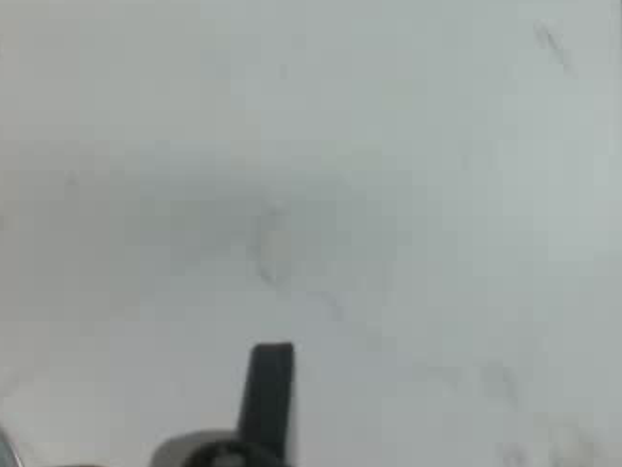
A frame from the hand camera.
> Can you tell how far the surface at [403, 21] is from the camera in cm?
49.7 cm
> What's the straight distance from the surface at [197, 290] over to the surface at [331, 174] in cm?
7.3 cm
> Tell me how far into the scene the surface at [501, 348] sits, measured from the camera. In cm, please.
45.5 cm
